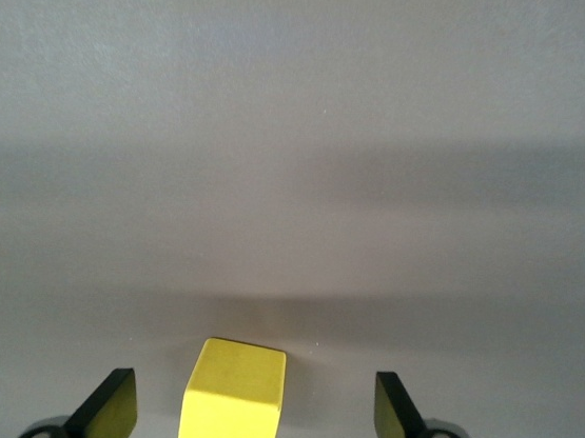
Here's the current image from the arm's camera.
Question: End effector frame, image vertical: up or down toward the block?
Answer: Move down in the image.

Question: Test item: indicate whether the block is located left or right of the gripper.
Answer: The answer is left.

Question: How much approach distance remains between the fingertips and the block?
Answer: The block: 3.8 centimeters.

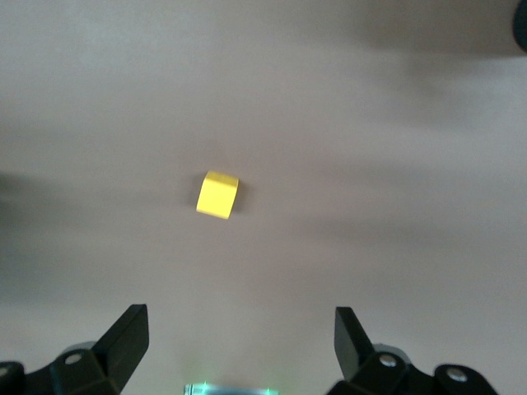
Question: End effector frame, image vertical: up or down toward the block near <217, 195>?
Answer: Move up in the image.

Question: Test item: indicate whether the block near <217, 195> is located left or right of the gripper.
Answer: The answer is left.

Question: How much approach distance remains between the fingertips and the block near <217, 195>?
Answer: The block near <217, 195>: 30.5 centimeters.

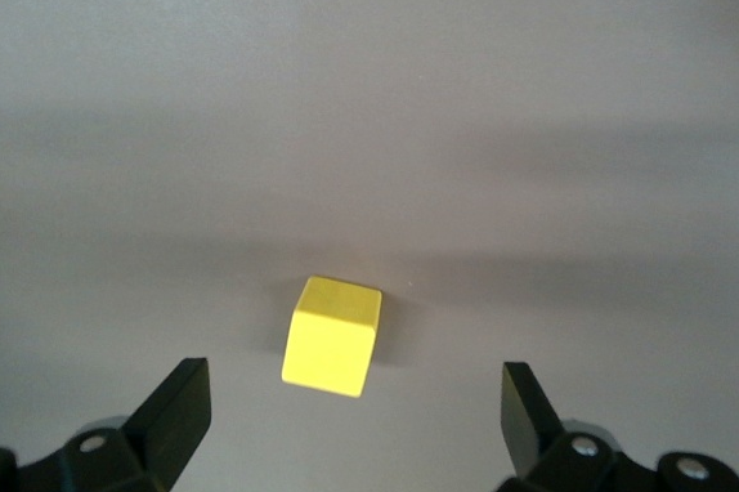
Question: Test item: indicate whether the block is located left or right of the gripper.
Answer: The answer is left.

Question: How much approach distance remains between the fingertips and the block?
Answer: The block: 12.2 centimeters.

